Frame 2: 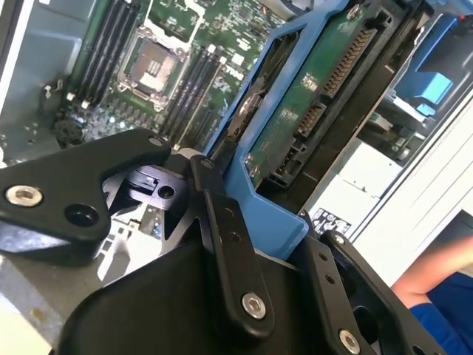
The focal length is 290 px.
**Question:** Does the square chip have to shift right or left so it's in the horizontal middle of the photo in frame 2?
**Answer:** right

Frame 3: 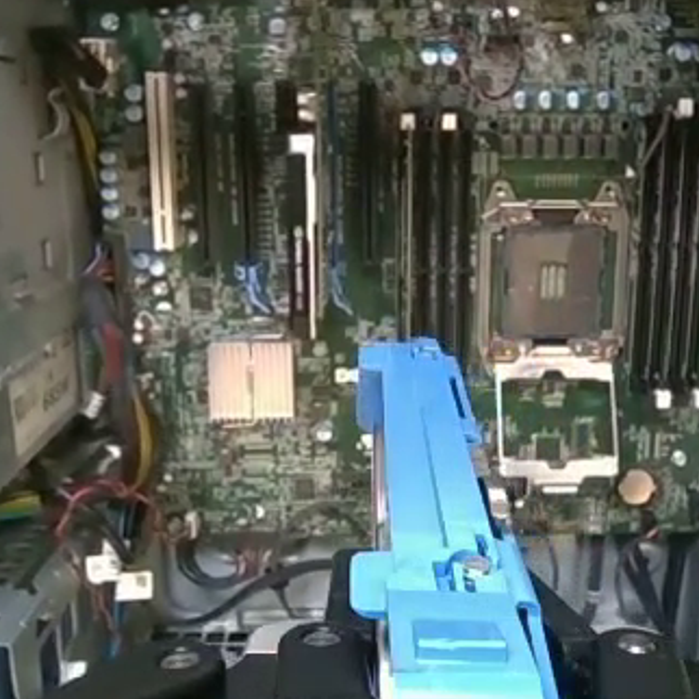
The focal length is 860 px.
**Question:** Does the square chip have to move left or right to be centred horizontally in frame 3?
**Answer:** left

